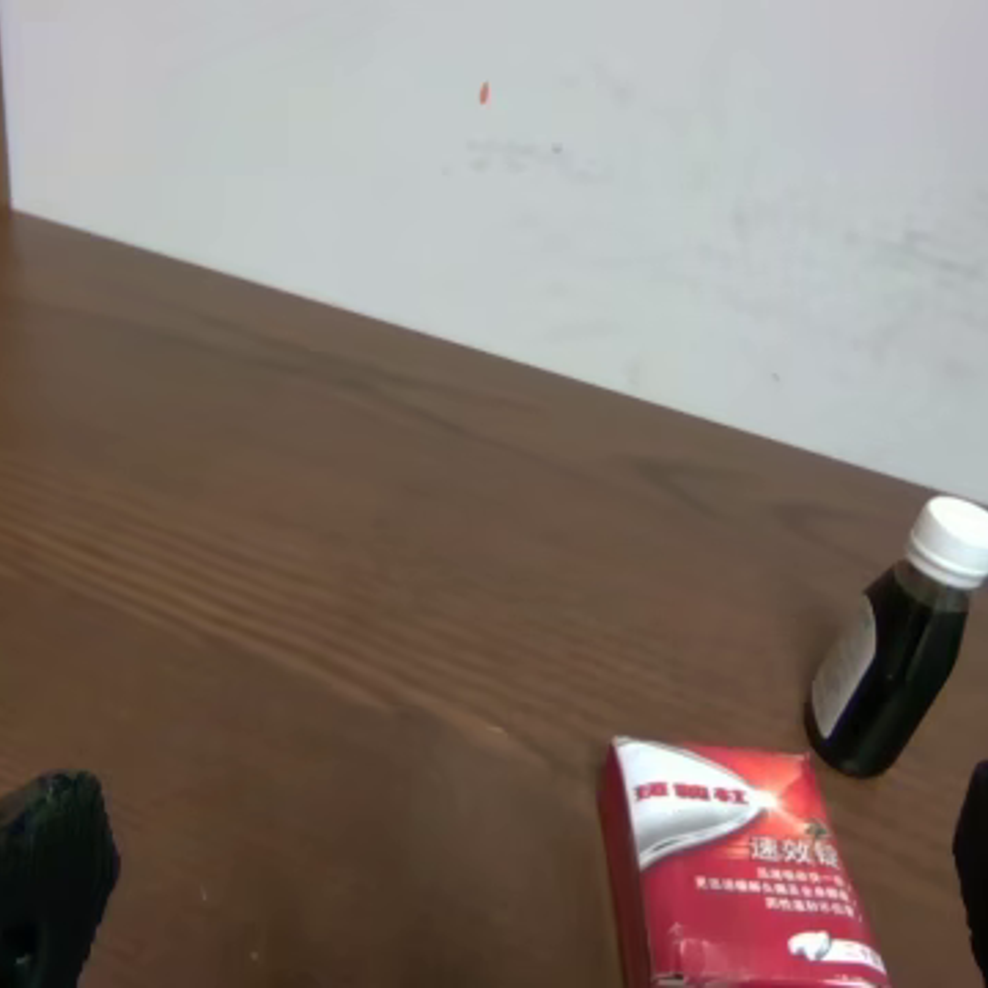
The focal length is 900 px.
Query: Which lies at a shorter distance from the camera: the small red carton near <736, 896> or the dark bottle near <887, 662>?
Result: the small red carton
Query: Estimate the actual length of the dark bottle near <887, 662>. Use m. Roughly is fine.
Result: about 0.12 m
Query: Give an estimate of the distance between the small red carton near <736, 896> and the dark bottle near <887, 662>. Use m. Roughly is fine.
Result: about 0.12 m
